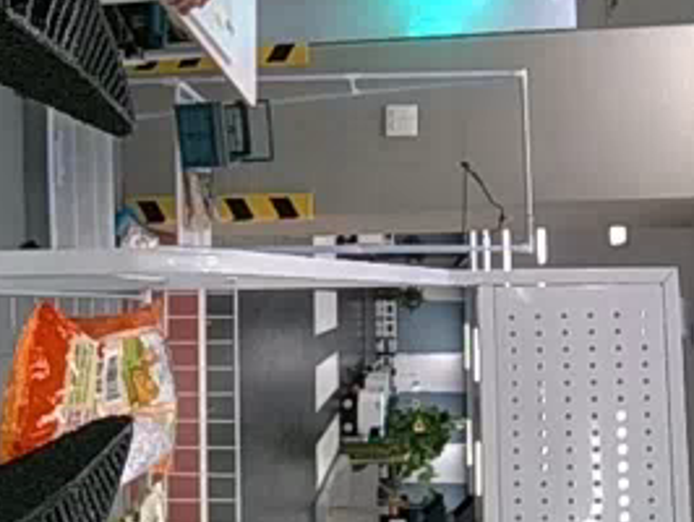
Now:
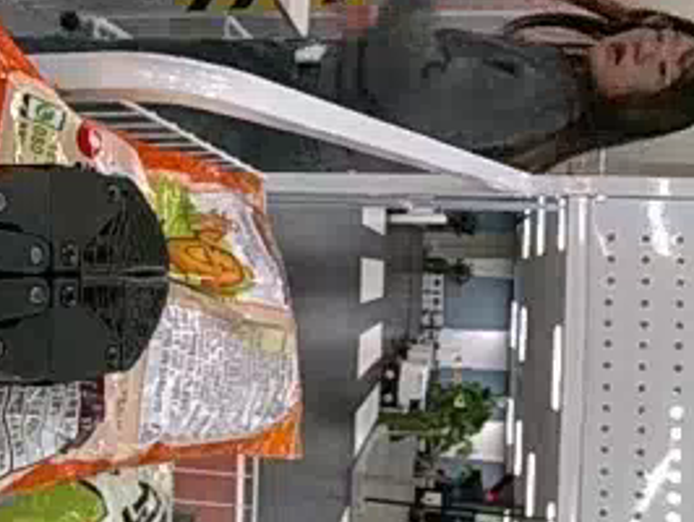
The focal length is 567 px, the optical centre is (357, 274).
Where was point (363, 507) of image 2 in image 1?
out of view
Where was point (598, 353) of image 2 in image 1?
[508, 408]
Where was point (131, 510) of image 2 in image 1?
out of view
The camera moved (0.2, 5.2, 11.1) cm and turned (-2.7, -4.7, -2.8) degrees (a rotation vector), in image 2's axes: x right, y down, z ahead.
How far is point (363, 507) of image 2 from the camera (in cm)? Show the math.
Same point in image 1: out of view, so can't triangulate
Depth by eye ~ 603.0 cm
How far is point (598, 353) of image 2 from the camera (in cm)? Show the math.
Same point in image 1: (508, 408)
Lens distortion: small
Corrected for the turn = (508, 408) rotated by (2.7, 4.7, 2.8) degrees = (551, 392)
Shift in x = 551 - 598 = -47 px
Pixels from centre = 551 - 357 = 194 px
Depth = (focal length * move right - pixels from centre * move ahead) / shift = (567 * 0.2 - 194 * 11.1) / (-47) = (113.4 - 2153.4) / (-47) = -2040 / (-47) = 43.4 cm
